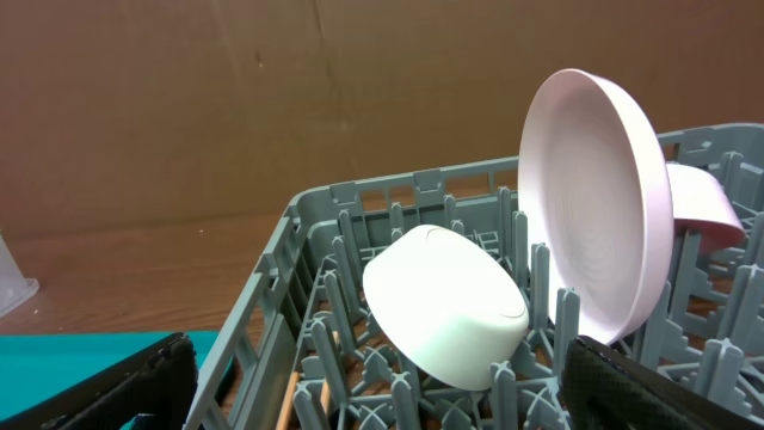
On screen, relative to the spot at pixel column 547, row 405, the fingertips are higher.
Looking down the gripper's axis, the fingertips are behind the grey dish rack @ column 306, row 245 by 12 in.
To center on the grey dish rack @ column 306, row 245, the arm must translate left.
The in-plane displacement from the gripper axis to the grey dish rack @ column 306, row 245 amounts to 3 in left and 5 in down.
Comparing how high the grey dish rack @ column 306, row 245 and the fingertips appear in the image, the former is higher.
